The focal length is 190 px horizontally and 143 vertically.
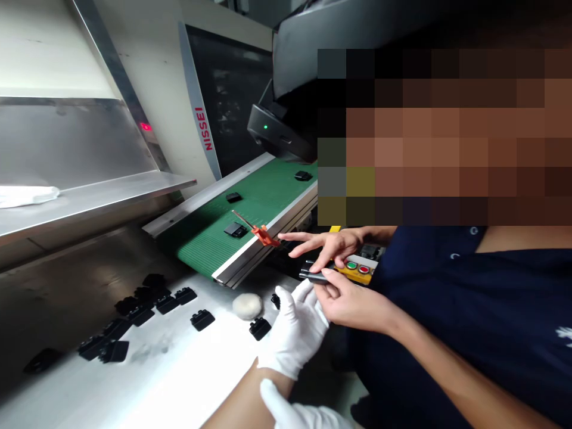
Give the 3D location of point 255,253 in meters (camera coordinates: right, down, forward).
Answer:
(-0.085, 0.138, 0.505)

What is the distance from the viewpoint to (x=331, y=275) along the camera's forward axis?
27.5 centimetres

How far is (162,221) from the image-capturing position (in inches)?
24.62

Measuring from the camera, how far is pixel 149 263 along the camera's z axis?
0.679m

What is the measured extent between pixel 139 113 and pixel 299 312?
2.374 ft

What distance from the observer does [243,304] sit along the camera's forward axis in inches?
19.85

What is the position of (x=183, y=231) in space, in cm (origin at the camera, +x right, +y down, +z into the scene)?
(-35.4, 7.8, 61.8)

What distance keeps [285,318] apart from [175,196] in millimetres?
624

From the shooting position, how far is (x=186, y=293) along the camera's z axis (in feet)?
1.786

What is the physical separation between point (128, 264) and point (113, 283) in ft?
0.343

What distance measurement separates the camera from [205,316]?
0.478 meters

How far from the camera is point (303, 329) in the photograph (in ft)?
0.909

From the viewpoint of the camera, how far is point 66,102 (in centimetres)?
36.8

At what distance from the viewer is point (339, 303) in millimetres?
250

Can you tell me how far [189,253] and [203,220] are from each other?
0.163 metres

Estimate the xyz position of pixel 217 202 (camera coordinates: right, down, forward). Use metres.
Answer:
(-0.259, -0.060, 0.695)
